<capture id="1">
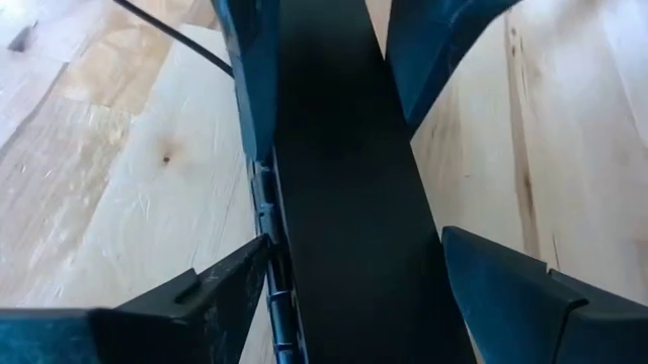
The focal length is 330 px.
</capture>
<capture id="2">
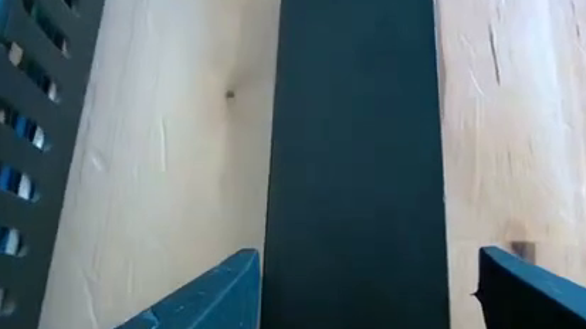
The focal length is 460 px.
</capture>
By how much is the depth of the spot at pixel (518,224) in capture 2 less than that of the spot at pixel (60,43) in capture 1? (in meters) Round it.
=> 0.03m
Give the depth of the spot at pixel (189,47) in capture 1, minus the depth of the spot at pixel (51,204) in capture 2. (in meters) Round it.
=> 0.04m
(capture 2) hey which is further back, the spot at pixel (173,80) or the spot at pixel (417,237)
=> The spot at pixel (173,80)
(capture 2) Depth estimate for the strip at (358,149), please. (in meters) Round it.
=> 0.14m
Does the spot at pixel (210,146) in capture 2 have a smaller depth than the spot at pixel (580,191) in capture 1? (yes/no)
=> Yes
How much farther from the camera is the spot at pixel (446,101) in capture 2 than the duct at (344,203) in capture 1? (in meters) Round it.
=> 0.04m
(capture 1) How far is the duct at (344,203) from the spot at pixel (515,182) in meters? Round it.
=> 0.13m
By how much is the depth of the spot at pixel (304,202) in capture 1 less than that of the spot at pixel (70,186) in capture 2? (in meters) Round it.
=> 0.04m
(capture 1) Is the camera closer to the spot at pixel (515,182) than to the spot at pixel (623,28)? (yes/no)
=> Yes
